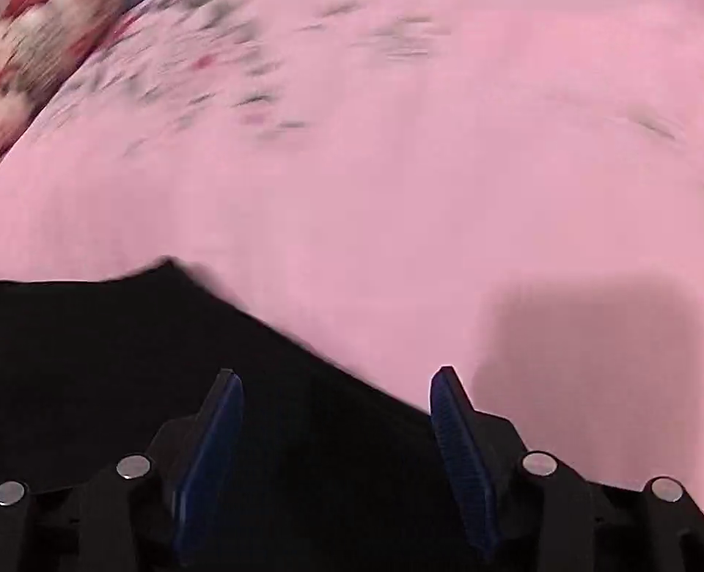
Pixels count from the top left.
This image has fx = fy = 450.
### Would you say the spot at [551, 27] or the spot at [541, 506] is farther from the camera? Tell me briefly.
The spot at [551, 27] lies farther out.

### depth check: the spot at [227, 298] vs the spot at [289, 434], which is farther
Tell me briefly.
The more distant is the spot at [227, 298].

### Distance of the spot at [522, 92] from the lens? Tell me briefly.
The spot at [522, 92] sits about 23.2 centimeters away.

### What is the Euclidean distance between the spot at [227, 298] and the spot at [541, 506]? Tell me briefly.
Around 16.8 centimeters, point to point.

